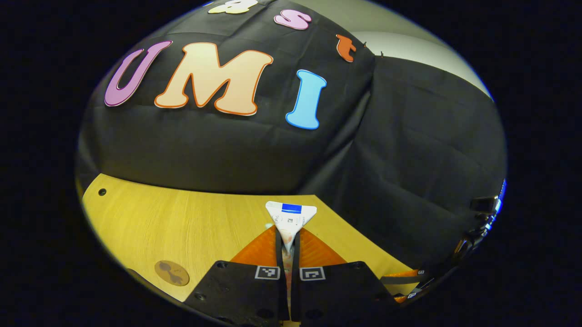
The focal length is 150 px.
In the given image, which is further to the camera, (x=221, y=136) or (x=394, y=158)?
(x=394, y=158)

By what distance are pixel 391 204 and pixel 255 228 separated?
62.8 cm

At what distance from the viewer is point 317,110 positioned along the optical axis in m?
0.55

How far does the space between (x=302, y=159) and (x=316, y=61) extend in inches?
19.35

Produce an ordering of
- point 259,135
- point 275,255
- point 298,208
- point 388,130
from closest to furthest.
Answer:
point 275,255 → point 298,208 → point 259,135 → point 388,130

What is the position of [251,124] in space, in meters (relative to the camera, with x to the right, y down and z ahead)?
(-0.133, -0.156, 0.454)

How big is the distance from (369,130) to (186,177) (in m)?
0.84

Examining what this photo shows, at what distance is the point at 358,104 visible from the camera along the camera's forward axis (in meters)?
0.64

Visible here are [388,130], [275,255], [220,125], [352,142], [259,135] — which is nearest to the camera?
[275,255]

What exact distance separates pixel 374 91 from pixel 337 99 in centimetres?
28.7

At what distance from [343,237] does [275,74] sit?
0.69 m

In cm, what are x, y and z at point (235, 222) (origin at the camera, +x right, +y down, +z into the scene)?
(-15.9, 18.2, 36.4)

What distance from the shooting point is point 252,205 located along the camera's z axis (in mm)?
473

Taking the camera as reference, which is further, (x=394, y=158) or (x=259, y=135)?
(x=394, y=158)

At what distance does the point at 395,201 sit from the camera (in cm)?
56.1

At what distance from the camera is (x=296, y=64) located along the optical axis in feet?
1.40

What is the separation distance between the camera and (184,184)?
0.42 m

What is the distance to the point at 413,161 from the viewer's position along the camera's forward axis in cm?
52.9

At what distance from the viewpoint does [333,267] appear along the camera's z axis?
0.06 meters

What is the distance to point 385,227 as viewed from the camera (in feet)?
1.86

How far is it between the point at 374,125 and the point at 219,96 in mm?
690

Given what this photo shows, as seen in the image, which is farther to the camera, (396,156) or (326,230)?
(396,156)

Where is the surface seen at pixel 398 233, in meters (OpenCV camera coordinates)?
(0.531, 0.381, 0.496)
